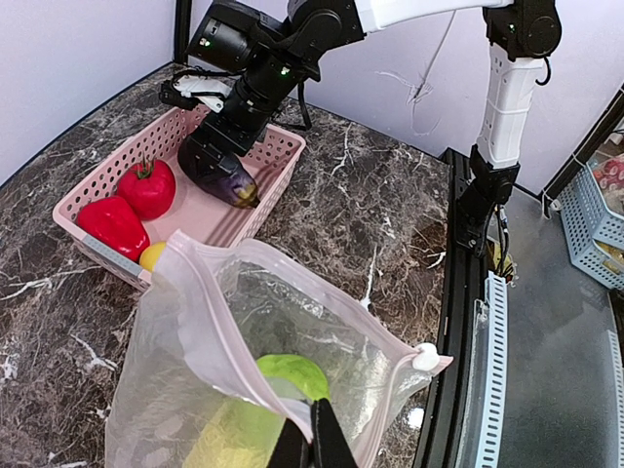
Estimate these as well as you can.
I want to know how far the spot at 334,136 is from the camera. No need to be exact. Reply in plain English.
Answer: I'd estimate 638 millimeters.
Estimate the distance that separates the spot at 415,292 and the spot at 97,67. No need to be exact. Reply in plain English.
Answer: approx 709 millimeters
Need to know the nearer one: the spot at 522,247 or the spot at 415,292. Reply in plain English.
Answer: The spot at 415,292 is closest.
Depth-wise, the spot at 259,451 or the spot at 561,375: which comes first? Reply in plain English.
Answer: The spot at 259,451.
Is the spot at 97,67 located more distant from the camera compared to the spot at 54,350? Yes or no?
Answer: Yes.
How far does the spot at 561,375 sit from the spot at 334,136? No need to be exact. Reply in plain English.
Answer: The distance is about 605 millimeters.
